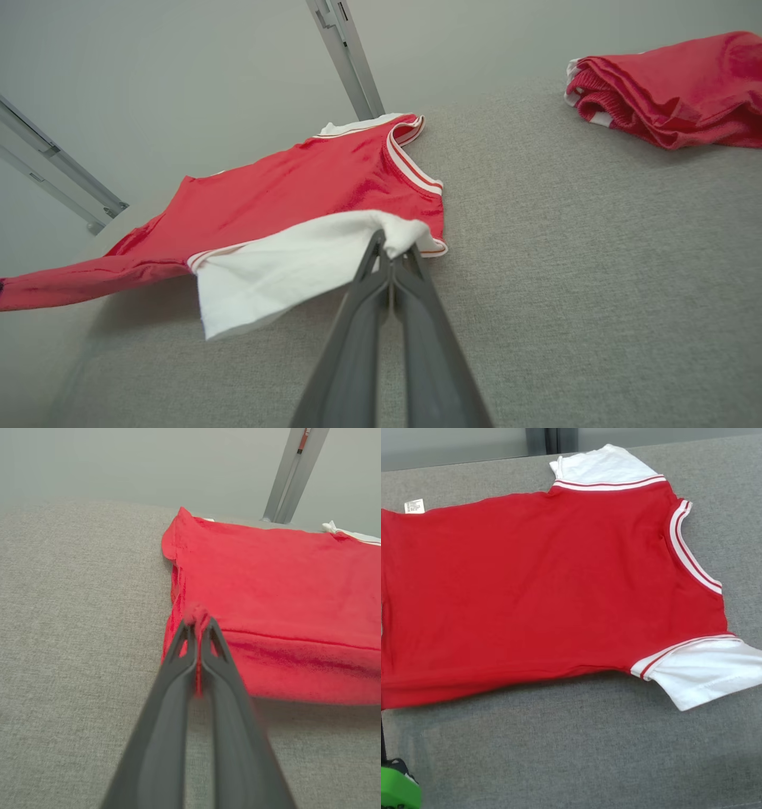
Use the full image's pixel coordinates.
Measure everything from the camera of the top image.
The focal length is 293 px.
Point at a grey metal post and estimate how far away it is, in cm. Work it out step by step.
Position in the image: (345, 56)
Edge pixels: (333, 62), (363, 50)
Span in pixels = sqrt((363 - 333)^2 + (62 - 50)^2) = 32 px
Physical span: about 7.6 cm
Depth = focal length * physical span / span in pixels = 293 * 7.6 / 32 = 69.6 cm
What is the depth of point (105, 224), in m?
1.039
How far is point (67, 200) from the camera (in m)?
0.935
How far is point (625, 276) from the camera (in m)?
0.172
